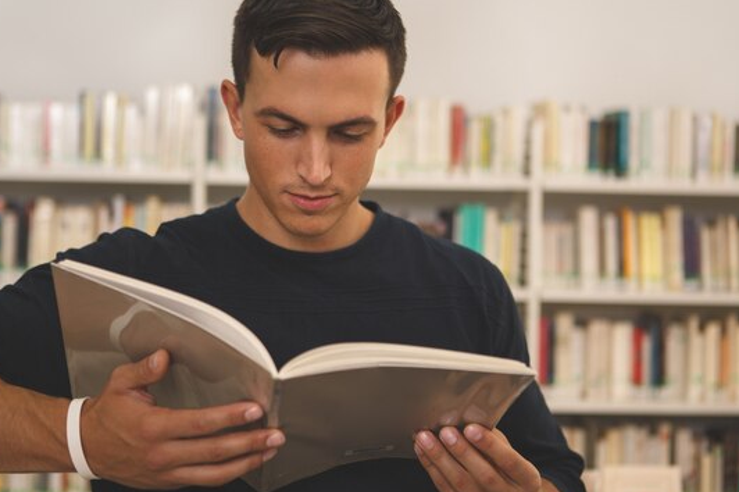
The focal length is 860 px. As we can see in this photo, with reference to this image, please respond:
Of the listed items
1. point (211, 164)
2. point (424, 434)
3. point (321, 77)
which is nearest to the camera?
point (424, 434)

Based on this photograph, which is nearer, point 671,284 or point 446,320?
point 446,320

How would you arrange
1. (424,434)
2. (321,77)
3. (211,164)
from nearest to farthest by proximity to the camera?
(424,434) < (321,77) < (211,164)

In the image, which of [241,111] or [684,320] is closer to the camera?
[241,111]

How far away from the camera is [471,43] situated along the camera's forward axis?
3385 millimetres

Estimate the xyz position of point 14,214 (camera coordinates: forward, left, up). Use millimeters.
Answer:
(2899, 1202, 106)

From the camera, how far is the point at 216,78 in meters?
3.27

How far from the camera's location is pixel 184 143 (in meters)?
2.92

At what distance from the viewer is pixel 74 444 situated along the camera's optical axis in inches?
33.0

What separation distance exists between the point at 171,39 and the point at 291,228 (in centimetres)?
239

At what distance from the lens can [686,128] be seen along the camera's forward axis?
121 inches

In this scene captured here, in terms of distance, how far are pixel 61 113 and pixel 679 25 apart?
2377 mm

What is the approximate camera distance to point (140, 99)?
3.24 meters

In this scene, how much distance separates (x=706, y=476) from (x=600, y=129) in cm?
131

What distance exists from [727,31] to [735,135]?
0.59 metres

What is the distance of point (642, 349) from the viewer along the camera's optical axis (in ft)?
10.3

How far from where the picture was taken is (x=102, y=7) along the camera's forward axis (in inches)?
127

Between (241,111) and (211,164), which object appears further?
(211,164)

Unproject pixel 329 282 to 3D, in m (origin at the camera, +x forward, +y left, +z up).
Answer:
(1.14, 0.05, -0.05)

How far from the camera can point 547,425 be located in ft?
3.87

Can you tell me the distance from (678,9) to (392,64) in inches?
107

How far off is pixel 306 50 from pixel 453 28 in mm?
2447

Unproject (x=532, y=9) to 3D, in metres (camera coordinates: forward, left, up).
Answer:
(3.41, -0.64, 0.93)
